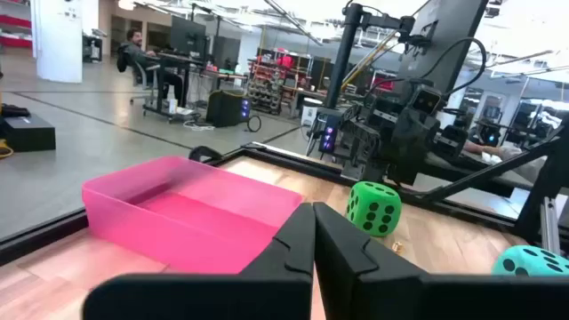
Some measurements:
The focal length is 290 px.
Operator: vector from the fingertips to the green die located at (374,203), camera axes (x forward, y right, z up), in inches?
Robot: [15.3, 5.6, -2.0]
